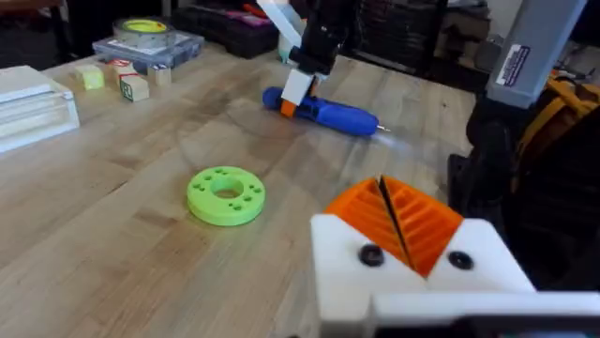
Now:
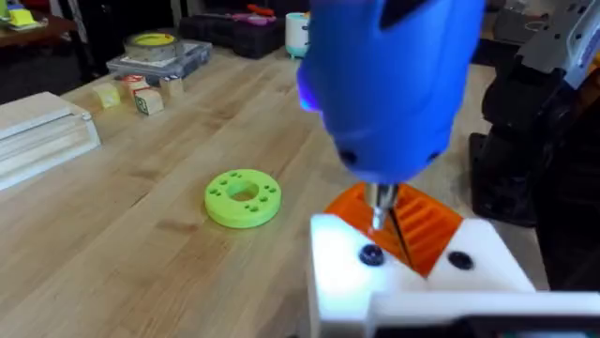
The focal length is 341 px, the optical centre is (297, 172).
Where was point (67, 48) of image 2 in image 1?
[44, 24]
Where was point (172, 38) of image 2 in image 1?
[164, 27]
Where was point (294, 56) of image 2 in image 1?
[286, 61]
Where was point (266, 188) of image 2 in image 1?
[251, 187]
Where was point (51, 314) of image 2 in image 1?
[12, 299]
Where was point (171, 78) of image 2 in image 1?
[159, 67]
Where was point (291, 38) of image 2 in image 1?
[283, 45]
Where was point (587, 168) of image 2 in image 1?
[548, 198]
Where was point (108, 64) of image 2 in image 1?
[94, 45]
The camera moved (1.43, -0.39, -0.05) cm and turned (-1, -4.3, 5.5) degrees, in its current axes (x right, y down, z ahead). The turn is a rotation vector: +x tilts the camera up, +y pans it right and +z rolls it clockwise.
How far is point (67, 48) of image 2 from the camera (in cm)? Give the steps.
In image 1: (44, 24)
Lens distortion: small
Without the rotation = (44, 24) rotated by (1, 4.3, -5.5) degrees = (68, 47)
Shift in x = 68 - 67 = 1 px, too small to triangulate
Estimated depth ≈ 316.9 cm
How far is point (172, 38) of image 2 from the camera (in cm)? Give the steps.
In image 1: (164, 27)
Lens distortion: small
Without the rotation = (164, 27) rotated by (1, 4.3, -5.5) degrees = (179, 36)
Shift in x = 179 - 172 = 7 px, too small to triangulate
Estimated depth ≈ 71.4 cm
